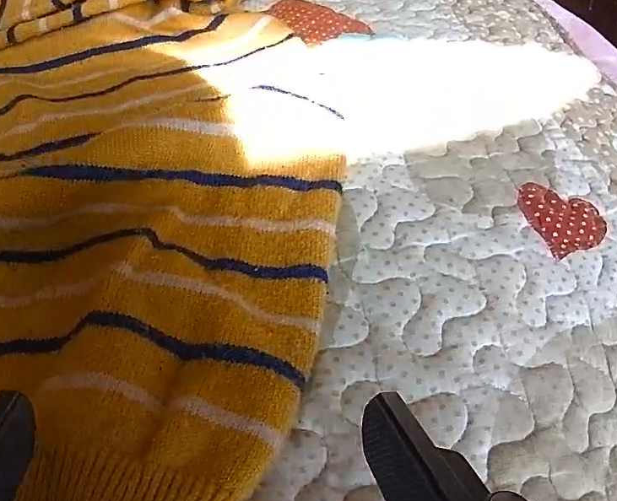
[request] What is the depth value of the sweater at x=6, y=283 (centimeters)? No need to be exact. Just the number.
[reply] 16
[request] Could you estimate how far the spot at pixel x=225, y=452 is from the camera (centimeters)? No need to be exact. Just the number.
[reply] 12
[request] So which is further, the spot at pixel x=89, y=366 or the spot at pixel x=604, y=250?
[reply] spot at pixel x=604, y=250
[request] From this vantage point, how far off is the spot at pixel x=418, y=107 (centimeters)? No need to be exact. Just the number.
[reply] 26
